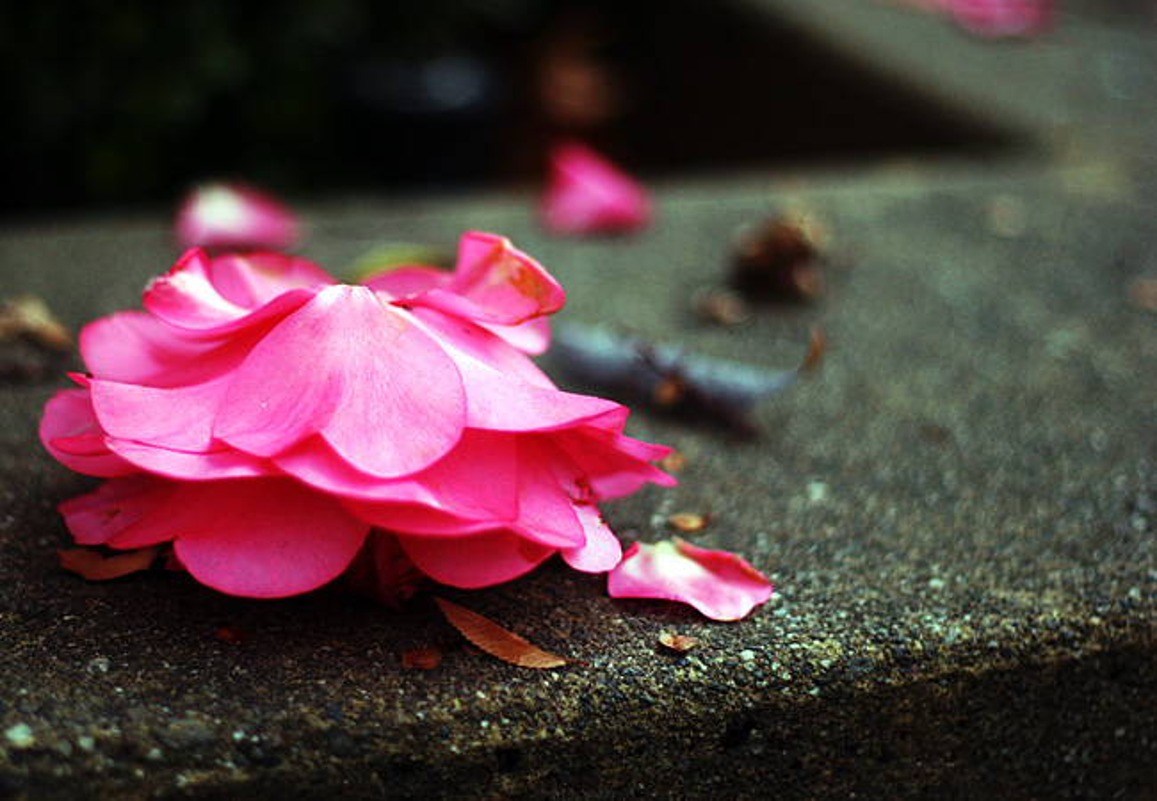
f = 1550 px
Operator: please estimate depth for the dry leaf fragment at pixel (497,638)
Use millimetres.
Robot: 234 mm
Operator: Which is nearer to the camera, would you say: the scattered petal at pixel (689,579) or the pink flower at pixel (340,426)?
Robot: the pink flower
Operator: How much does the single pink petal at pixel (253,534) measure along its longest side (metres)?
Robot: 0.034 m
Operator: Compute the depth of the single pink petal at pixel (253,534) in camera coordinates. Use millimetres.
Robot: 217 mm
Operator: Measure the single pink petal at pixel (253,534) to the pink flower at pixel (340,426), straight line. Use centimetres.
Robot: 2.1 cm
